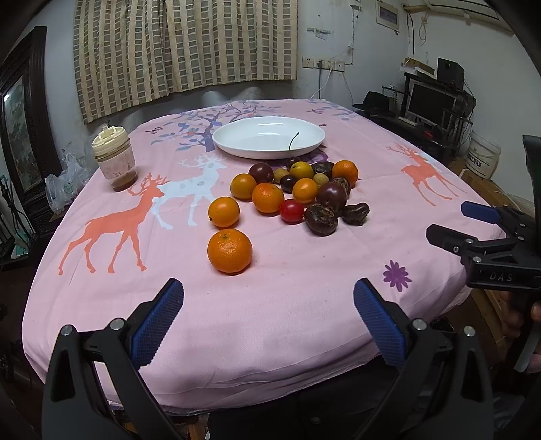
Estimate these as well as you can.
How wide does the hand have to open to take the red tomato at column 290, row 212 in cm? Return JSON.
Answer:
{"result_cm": 3.1}
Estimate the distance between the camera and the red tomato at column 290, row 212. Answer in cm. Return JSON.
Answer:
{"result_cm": 25.1}
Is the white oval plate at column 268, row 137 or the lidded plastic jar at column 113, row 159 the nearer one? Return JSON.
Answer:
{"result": "lidded plastic jar"}
